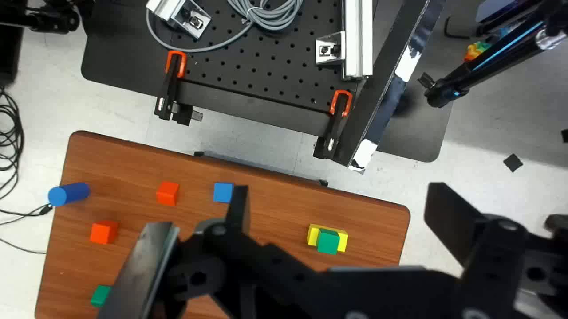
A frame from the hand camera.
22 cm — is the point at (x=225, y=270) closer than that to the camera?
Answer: Yes
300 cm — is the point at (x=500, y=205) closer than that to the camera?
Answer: Yes
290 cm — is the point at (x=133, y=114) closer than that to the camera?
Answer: Yes
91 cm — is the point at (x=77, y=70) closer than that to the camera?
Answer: No
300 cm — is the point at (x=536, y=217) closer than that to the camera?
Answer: Yes
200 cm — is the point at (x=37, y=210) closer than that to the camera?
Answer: Yes
